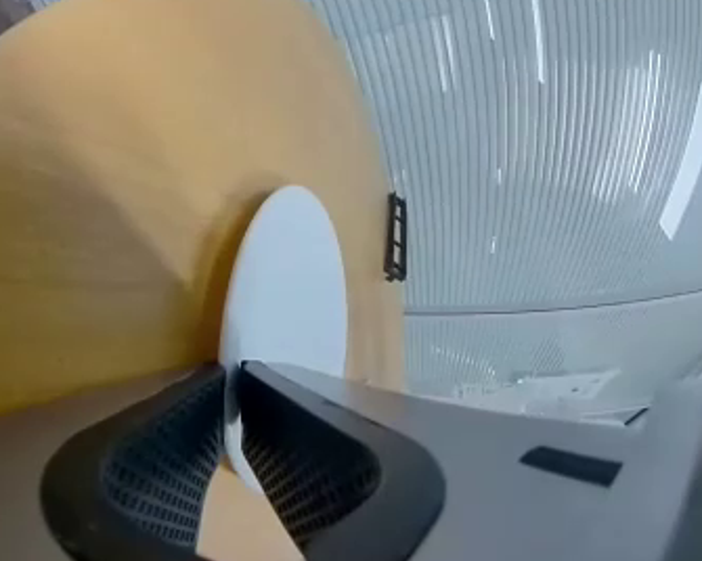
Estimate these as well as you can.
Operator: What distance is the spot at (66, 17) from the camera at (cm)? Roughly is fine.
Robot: About 4 cm
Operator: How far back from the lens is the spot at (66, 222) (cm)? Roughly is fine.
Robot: About 5 cm
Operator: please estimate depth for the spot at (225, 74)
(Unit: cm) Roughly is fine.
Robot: About 11 cm
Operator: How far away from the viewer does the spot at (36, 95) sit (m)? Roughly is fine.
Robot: About 0.04 m
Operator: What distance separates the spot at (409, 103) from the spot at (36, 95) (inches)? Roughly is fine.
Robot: About 27 in
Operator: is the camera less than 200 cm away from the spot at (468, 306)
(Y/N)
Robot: Y
